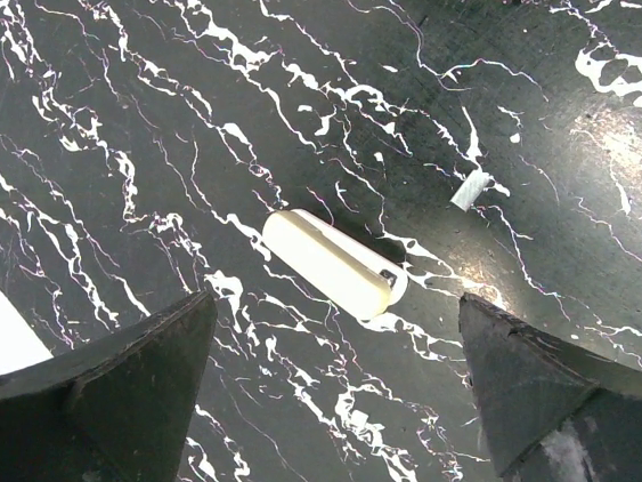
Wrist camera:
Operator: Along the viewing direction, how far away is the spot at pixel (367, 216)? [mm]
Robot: 325 millimeters.
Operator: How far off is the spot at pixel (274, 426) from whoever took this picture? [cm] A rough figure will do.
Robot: 39 centimeters.
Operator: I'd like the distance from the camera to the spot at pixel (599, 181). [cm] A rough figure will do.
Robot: 26 centimeters.
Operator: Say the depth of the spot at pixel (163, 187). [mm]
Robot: 402 millimeters.
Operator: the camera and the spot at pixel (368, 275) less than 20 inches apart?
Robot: Yep.
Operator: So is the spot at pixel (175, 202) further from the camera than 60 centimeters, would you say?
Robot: Nope.
